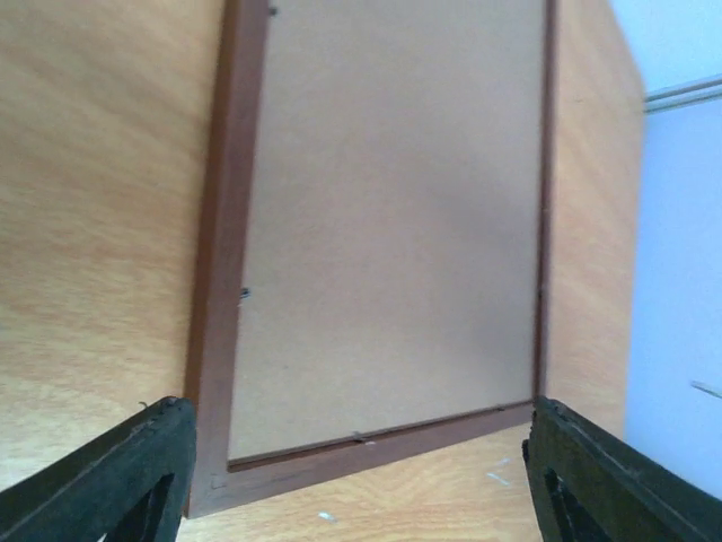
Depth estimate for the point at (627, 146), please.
I'd estimate 65.8 centimeters.
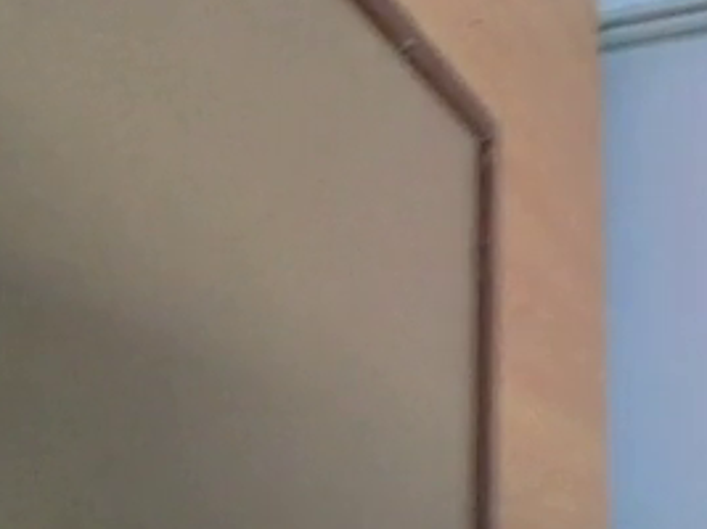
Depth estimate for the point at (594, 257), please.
I'd estimate 79.6 centimeters.
